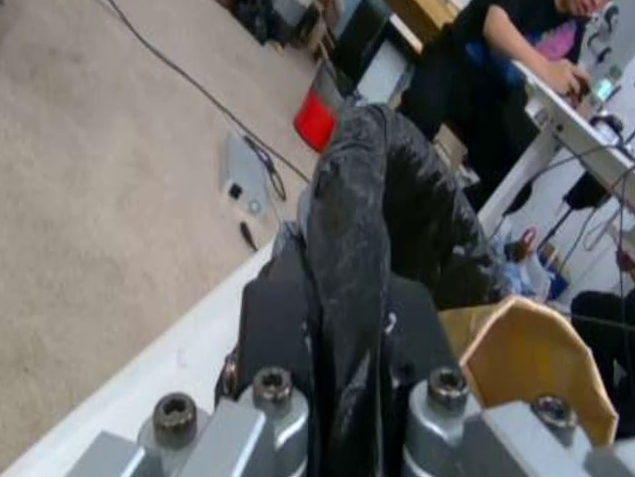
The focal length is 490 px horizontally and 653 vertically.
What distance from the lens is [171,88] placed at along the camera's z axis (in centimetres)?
156.3

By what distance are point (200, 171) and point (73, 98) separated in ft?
1.155

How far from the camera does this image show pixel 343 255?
10.3 cm

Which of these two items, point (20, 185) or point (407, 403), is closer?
point (407, 403)

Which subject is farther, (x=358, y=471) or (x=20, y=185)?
(x=20, y=185)

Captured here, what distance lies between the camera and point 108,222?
0.951 m

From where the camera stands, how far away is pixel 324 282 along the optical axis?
10.4 centimetres

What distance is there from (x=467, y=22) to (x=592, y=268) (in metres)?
1.905

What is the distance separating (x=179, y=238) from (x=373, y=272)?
1.036 metres

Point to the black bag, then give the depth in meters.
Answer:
(364, 245), 0.104 meters

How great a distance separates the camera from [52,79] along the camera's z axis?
1115 millimetres

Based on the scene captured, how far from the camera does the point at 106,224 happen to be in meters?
0.940

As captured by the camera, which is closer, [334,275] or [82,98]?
[334,275]

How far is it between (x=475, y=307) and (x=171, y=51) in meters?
1.770

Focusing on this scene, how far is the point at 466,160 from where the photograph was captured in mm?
2383

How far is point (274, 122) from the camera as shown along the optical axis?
2.102 meters

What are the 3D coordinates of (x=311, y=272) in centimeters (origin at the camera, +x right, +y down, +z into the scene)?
(-0.1, 0.6, 10.9)

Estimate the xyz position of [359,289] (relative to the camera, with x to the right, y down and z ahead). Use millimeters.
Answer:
(8, 8, 99)
